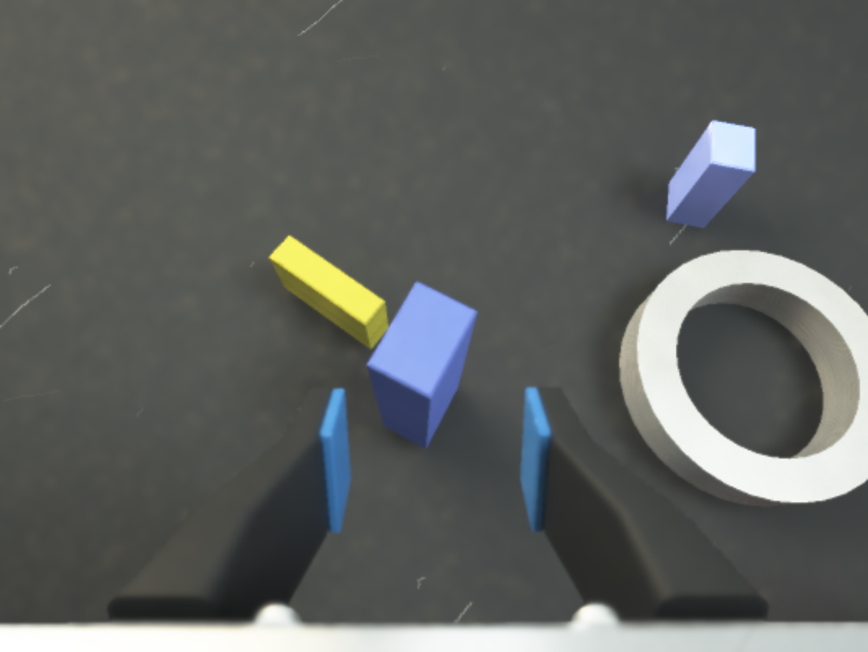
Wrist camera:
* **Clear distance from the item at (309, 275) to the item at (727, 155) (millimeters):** 151 mm
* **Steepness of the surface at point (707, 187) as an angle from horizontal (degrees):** 90 deg
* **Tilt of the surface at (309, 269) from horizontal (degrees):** 0 deg
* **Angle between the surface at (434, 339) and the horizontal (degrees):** 0 deg
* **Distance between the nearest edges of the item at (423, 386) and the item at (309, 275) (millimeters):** 22 mm
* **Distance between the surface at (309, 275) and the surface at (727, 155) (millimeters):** 187 mm
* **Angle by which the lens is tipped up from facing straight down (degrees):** 20 deg
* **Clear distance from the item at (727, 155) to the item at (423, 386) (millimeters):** 139 mm
